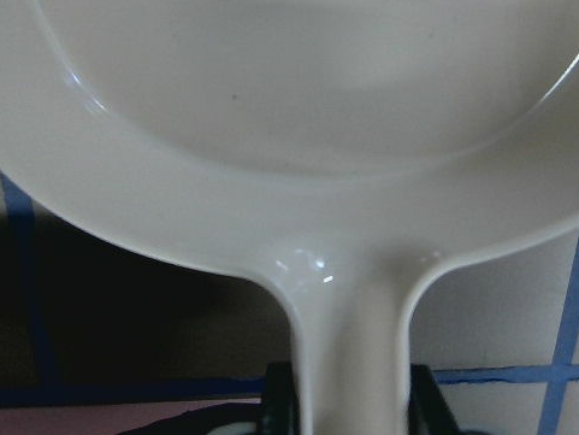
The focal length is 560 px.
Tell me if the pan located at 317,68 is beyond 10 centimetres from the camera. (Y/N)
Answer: Y
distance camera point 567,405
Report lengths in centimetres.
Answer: 27.6 centimetres
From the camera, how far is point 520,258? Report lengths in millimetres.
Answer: 244 millimetres
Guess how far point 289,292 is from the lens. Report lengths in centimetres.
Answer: 15.4 centimetres
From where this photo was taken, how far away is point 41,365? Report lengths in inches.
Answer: 10.0 inches
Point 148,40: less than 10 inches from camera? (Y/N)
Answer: Y
